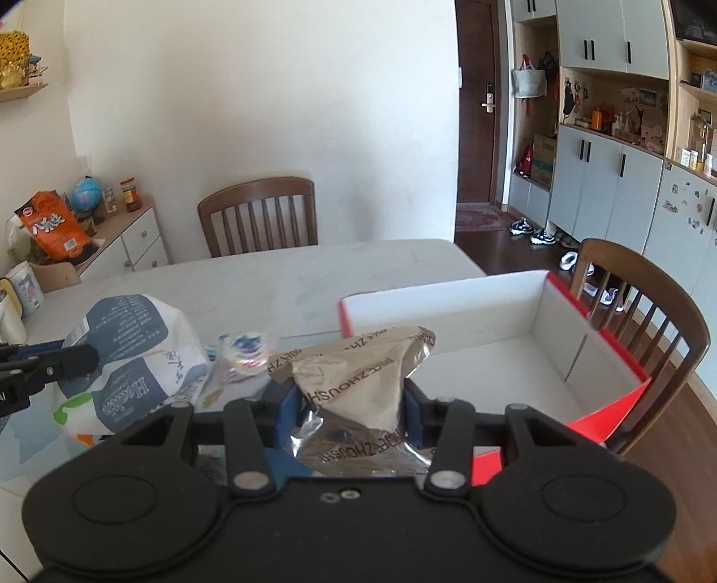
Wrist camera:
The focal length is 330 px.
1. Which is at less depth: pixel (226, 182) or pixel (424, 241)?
Pixel (424, 241)
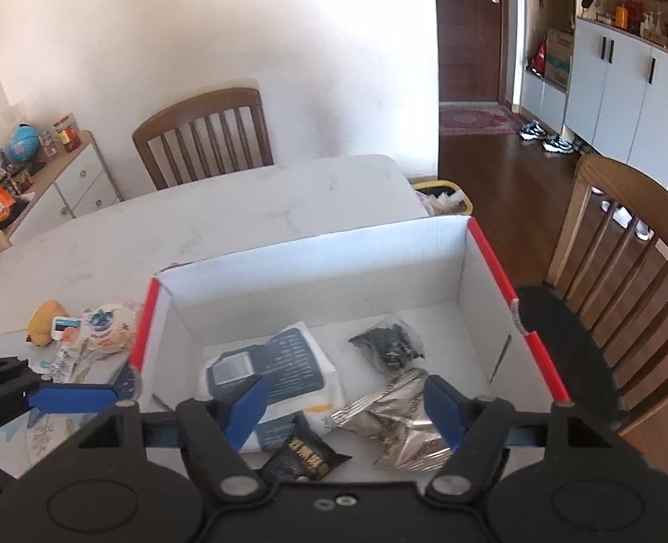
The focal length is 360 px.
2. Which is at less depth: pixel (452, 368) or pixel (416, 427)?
Pixel (416, 427)
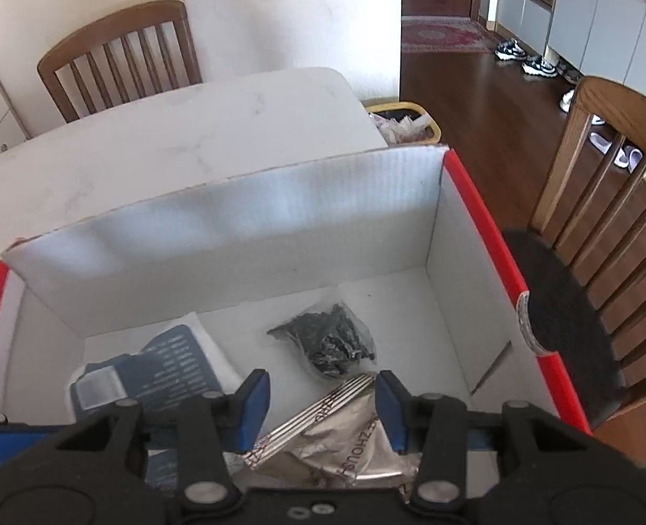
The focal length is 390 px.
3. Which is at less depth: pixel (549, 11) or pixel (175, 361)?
Pixel (175, 361)
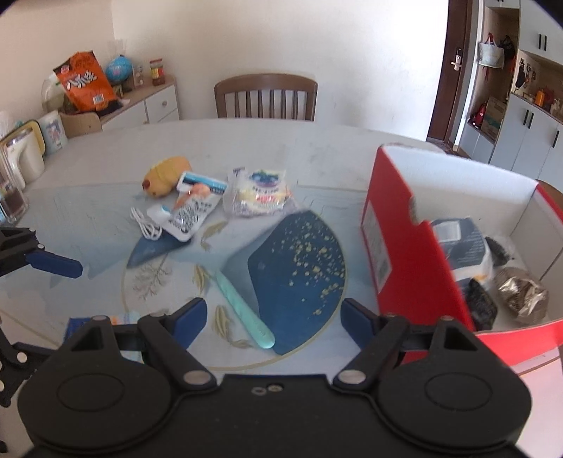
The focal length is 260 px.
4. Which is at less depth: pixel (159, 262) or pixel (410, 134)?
Pixel (159, 262)
